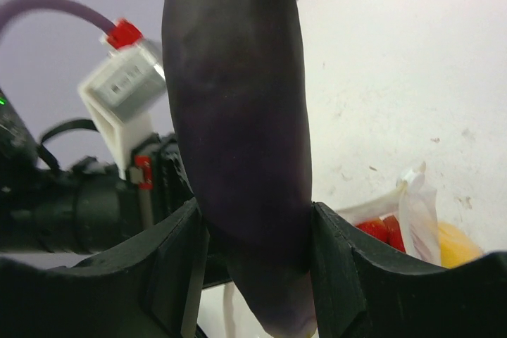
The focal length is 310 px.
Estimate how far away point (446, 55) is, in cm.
47.5
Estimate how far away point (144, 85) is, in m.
0.17
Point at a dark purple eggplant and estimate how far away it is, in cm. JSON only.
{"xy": [232, 39], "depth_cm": 9.5}
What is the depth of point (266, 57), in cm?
9.8
